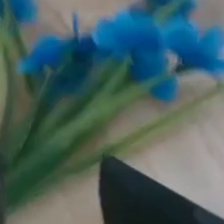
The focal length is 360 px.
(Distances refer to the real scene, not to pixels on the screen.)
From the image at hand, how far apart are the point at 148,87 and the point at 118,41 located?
0.028 m

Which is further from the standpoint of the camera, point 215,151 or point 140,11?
point 140,11

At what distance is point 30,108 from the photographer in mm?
183

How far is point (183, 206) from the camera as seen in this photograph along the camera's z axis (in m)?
0.079

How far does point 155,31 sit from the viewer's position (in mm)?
159

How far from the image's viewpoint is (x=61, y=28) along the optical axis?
8.58 inches

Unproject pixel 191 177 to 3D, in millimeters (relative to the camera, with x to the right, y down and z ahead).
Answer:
(36, 32, 187)

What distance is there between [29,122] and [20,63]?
1.36 inches

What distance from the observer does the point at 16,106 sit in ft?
0.612

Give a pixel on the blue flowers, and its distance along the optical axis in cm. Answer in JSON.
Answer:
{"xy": [110, 49], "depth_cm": 16.8}

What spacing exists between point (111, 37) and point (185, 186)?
80 mm

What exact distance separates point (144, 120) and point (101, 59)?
4.1cm

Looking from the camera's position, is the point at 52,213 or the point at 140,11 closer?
the point at 52,213

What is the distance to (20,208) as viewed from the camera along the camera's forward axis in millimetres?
186

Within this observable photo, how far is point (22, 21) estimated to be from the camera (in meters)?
0.219

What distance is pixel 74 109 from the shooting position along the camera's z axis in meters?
0.178

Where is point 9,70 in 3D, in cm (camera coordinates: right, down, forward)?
(-5.8, -2.4, 19.7)
